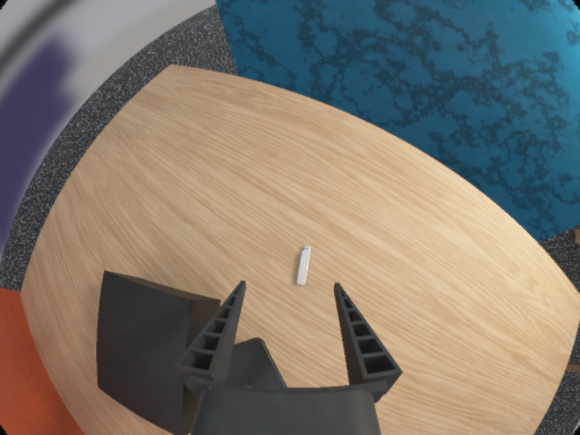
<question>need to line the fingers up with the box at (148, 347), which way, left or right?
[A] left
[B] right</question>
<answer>[A] left</answer>
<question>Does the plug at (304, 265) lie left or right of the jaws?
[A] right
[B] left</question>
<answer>[A] right</answer>
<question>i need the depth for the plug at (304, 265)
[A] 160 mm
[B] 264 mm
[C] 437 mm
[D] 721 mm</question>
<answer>[B] 264 mm</answer>
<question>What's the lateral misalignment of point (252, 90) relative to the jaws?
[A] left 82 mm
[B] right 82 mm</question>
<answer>[A] left 82 mm</answer>
